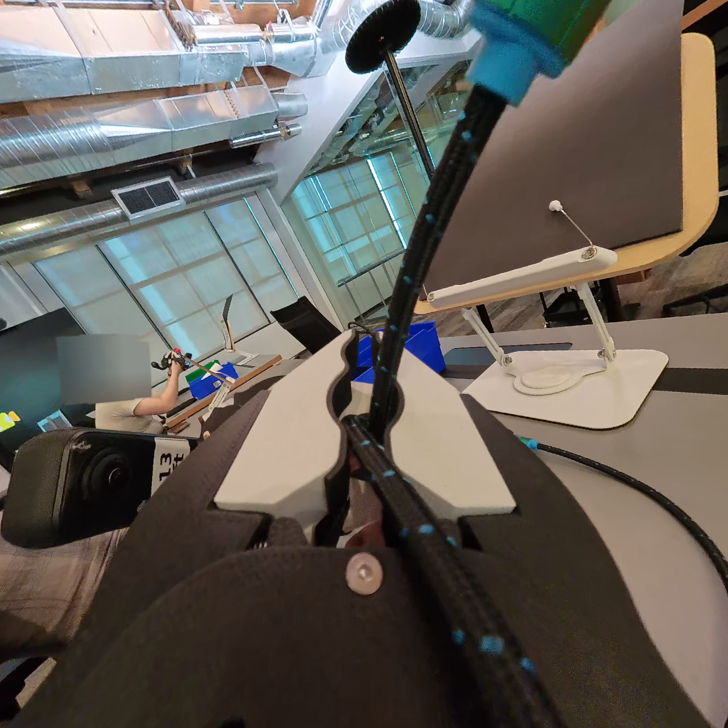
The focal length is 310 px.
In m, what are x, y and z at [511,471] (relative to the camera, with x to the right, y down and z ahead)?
(0.034, 0.025, 0.071)

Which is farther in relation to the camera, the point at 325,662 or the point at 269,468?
the point at 269,468

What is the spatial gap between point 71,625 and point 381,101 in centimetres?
557.9

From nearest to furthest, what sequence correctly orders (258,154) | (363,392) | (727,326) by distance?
(363,392)
(727,326)
(258,154)

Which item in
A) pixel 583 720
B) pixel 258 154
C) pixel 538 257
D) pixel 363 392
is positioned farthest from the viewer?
pixel 258 154

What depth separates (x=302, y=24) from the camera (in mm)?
2516

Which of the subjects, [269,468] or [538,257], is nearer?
[269,468]

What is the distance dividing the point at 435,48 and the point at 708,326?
4045 millimetres

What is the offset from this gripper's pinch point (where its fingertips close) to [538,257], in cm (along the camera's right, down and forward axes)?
(19.3, -10.3, 18.5)

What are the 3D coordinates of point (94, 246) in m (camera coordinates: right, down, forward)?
(-3.677, -1.607, 4.168)

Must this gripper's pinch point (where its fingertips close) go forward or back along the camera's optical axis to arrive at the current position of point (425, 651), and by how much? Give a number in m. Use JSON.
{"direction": "back", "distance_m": 0.111}

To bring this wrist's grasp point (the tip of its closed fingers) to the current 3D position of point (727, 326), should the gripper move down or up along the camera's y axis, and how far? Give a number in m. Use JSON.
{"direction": "up", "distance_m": 0.032}

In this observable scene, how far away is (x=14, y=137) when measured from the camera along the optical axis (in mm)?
2198

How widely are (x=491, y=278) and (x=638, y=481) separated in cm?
23.7

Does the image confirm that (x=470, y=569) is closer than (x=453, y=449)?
Yes

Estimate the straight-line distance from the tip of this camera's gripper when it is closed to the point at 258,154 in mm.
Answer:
5903

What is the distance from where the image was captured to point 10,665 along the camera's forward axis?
1.190ft

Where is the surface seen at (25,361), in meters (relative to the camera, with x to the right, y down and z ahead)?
(-3.060, -0.019, 2.759)

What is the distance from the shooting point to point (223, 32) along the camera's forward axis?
2.200 m

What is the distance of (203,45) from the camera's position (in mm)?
2234

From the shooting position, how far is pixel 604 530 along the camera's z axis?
0.240 meters

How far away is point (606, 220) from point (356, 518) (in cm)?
35.0

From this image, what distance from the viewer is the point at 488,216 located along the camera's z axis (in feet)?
1.339

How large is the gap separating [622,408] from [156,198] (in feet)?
16.298

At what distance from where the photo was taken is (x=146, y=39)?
209.3 centimetres

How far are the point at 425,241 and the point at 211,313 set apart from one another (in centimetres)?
556.0

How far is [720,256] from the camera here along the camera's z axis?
1977 millimetres
